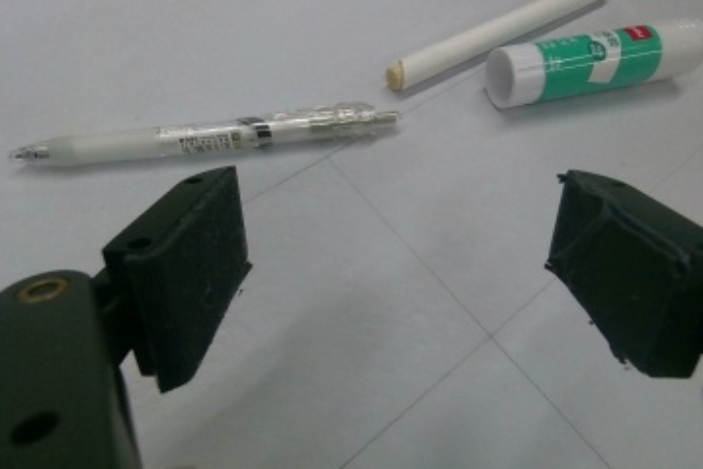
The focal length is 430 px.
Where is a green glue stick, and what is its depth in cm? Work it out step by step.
Location: (561, 67)
Edges: (592, 33), (602, 91)
Apparent span = √((602 − 592)² + (91 − 33)²) = 59 px
Physical span ≈ 2.4 cm
Depth = focal length × physical span ÷ apparent span = 430 × 2.4 ÷ 59 = 17.5 cm
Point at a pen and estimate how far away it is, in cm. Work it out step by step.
Location: (348, 120)
Edges: (17, 160), (396, 114)
Apparent span = √((396 − 17)² + (160 − 114)²) = 382 px
Physical span ≈ 14.9 cm
Depth = focal length × physical span ÷ apparent span = 430 × 14.9 ÷ 382 = 16.8 cm
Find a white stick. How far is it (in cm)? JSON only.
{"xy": [461, 47], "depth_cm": 19.5}
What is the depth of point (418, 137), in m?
0.18
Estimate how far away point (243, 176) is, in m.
0.17
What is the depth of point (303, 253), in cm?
15.0
